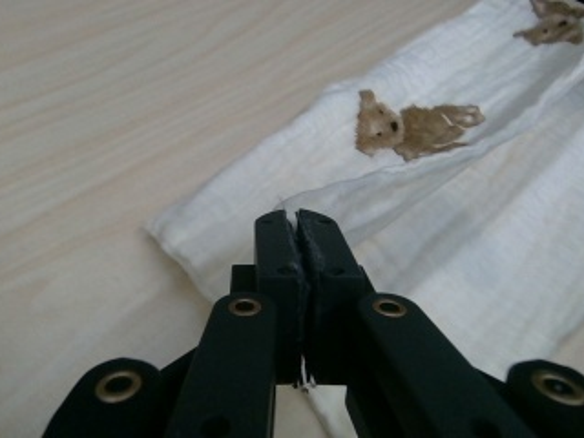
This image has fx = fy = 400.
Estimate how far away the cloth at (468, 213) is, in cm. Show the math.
True size ≈ 16.9 cm
Edges: (365, 75), (561, 337)
Apparent size = √((561 − 365)² + (337 − 75)²) = 327 px
Distance = focal length × true size ÷ apparent size = 400 × 16.9 ÷ 327 = 20.7 cm
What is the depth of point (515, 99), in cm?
23.8
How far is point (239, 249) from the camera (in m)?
0.18
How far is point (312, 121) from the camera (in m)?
0.22
